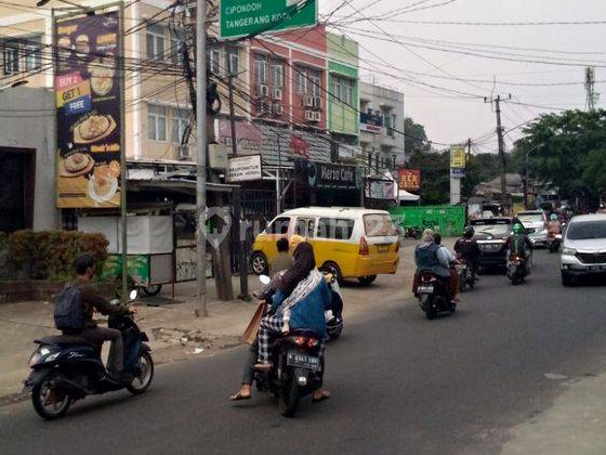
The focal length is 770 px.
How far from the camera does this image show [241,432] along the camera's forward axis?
22.7 ft

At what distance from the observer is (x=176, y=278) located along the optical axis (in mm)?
18574

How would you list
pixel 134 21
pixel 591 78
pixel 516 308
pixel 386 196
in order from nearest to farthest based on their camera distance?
pixel 516 308 < pixel 134 21 < pixel 386 196 < pixel 591 78

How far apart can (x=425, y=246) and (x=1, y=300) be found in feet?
28.8

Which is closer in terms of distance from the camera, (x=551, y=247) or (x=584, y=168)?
(x=551, y=247)

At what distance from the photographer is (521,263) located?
19.9 meters

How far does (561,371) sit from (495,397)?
171 cm

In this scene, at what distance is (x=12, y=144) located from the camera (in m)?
18.3

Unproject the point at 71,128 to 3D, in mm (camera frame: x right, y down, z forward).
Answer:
(-5454, -2338, 18117)

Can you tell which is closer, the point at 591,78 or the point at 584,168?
the point at 584,168

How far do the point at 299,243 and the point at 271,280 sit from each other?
537 millimetres

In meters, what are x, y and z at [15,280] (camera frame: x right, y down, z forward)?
(-6.27, 1.15, 16.76)

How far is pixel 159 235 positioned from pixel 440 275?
6.47 m

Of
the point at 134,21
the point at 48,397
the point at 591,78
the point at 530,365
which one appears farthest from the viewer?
the point at 591,78

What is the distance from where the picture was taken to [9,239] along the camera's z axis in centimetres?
1677

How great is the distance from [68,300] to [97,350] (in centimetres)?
63

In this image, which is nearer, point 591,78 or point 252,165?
point 252,165

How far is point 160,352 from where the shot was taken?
11.8 metres

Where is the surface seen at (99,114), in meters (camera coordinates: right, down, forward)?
(-4.55, -2.52, 17.12)

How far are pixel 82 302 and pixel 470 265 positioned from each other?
13.0 meters

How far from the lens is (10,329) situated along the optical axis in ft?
43.9

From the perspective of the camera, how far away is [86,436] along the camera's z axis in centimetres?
702

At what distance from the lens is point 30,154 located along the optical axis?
18663 mm
